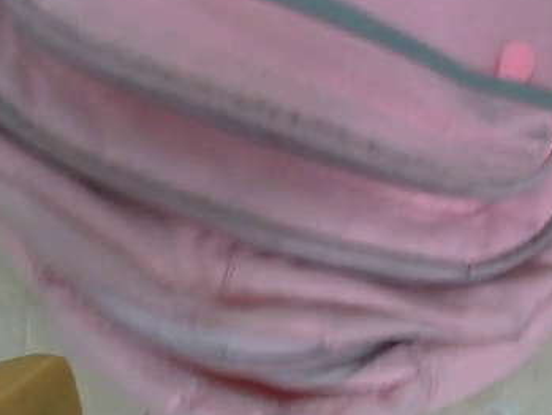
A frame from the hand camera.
(1) What's the z-distance of the spot at pixel (312, 184) from the camera? Answer in a sentence.
Solution: The spot at pixel (312, 184) appears at a camera distance of 0.210 m.
(2) How far are the spot at pixel (268, 338) and the spot at pixel (470, 404) from each other? Answer in a sentence.
Solution: The Euclidean distance from the spot at pixel (268, 338) to the spot at pixel (470, 404) measures 0.121 m.
(3) How much distance lies between the spot at pixel (323, 97) and the spot at pixel (402, 91), point to point? Answer in a sentence.
Solution: The distance separating the spot at pixel (323, 97) and the spot at pixel (402, 91) is roughly 0.030 m.
(4) camera to the spot at pixel (323, 97) distance pls
Answer in a sentence.
Solution: The depth of the spot at pixel (323, 97) is 0.213 m.
(5) Please tell me the depth of the spot at pixel (268, 338) as seen from the camera. Answer in a sentence.
Solution: Relative to the camera, the spot at pixel (268, 338) sits at a depth of 0.196 m.
(6) Would you say the spot at pixel (402, 91) lies more than 0.5 m from where the camera is?
Solution: No
(7) Measure the spot at pixel (410, 236) to the spot at pixel (146, 121), straight line. Answer in a sentence.
Solution: Taking depth into account, the spot at pixel (410, 236) and the spot at pixel (146, 121) are 0.099 m apart.
(8) Depth comparison between the spot at pixel (470, 404) and the spot at pixel (410, 236): which is farther? Answer in a sentence.
Solution: When the spot at pixel (470, 404) and the spot at pixel (410, 236) are compared by camera distance, the farther is the spot at pixel (470, 404).
